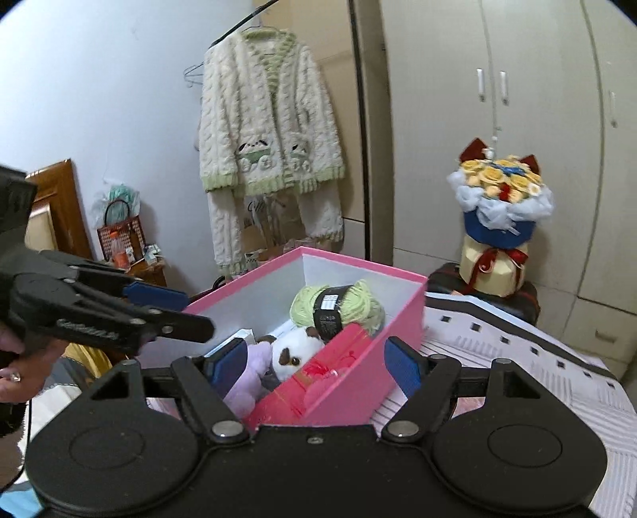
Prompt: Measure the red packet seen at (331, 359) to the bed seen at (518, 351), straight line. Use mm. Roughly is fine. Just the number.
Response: 284

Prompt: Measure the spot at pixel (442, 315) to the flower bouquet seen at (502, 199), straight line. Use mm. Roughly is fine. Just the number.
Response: 312

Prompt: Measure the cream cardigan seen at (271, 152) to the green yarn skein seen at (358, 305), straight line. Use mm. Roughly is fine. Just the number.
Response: 795

